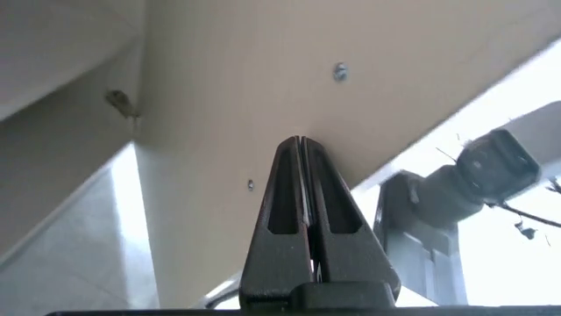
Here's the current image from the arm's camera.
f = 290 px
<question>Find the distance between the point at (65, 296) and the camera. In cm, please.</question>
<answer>56.1</answer>
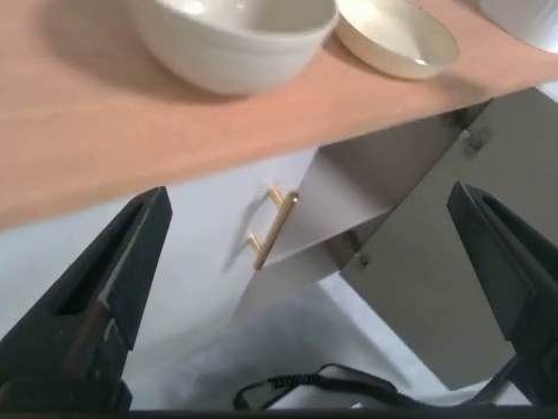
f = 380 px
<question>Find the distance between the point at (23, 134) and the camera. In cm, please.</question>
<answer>18.9</answer>
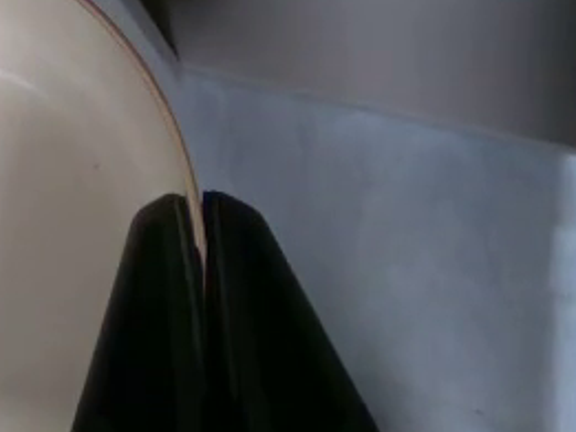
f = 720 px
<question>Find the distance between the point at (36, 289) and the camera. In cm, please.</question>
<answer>15.6</answer>
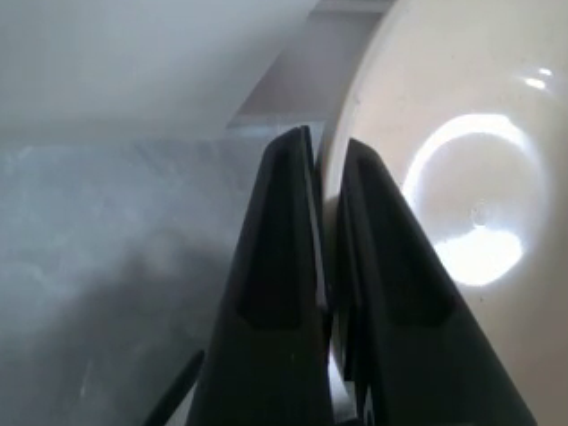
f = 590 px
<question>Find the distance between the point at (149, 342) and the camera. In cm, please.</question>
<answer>81.3</answer>
